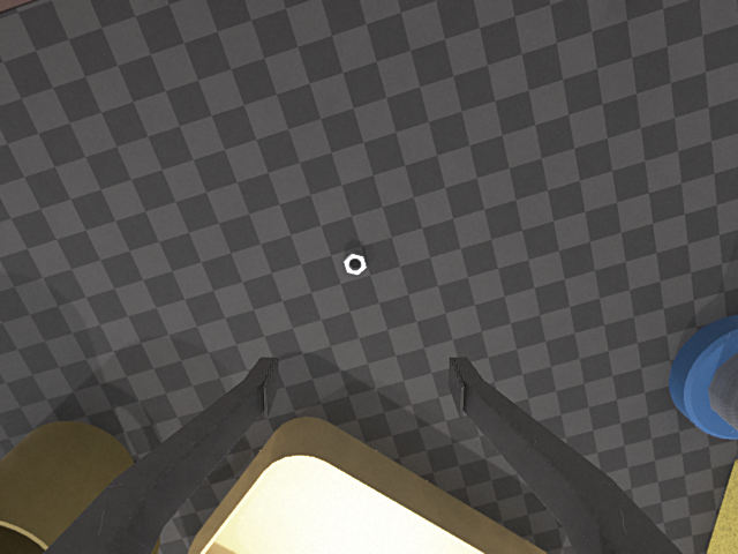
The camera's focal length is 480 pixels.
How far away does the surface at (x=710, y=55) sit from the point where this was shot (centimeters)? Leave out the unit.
28.7
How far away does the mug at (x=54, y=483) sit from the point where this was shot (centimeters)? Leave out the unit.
30.2
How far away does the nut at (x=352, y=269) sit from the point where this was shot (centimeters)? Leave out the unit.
31.7
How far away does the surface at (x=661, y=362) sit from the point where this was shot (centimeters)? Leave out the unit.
34.8
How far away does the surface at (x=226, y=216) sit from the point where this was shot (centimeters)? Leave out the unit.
31.1
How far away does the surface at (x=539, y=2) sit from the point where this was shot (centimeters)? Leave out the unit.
27.7
